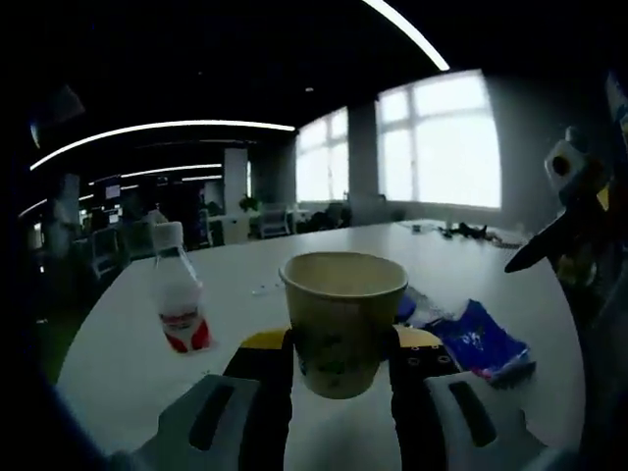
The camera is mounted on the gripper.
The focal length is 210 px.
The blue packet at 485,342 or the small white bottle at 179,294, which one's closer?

small white bottle

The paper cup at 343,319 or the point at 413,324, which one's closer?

paper cup at 343,319

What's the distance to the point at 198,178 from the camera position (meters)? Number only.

4.749

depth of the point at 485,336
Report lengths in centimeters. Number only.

20.0

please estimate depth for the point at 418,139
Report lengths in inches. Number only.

90.6

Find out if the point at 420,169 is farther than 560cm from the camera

No

